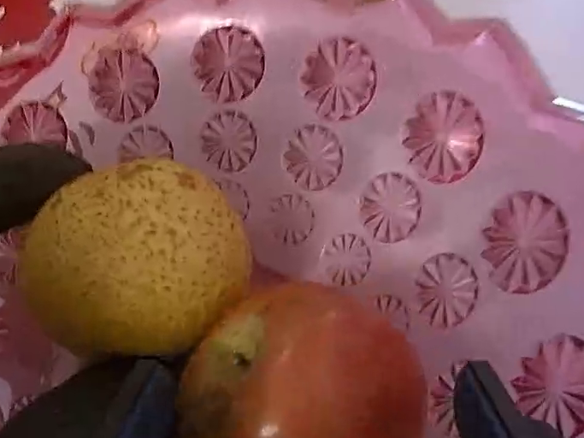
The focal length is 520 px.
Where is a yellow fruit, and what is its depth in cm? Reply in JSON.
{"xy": [137, 254], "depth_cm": 13.2}
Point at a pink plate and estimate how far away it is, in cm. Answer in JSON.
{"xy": [393, 154], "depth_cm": 17.1}
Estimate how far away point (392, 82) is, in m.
0.17
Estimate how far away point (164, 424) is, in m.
0.10
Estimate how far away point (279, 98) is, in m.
0.19
